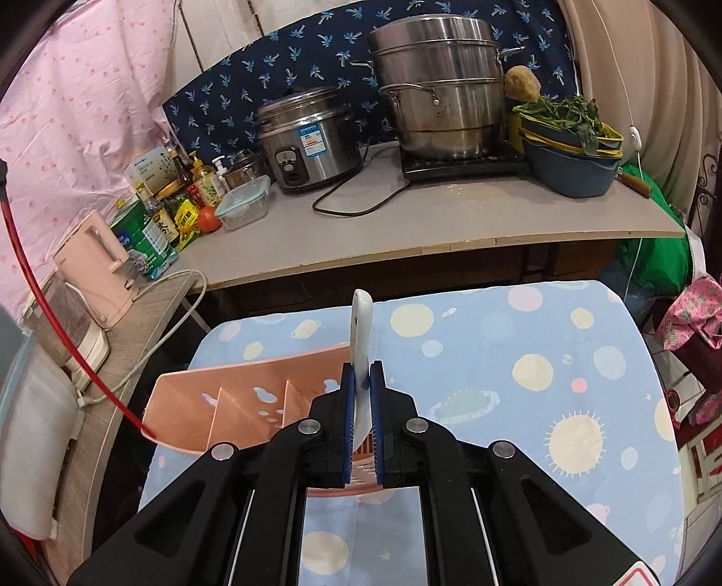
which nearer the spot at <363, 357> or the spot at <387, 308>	spot at <363, 357>
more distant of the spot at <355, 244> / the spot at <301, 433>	spot at <355, 244>
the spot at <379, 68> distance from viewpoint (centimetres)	42.8
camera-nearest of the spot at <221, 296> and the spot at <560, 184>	spot at <560, 184>
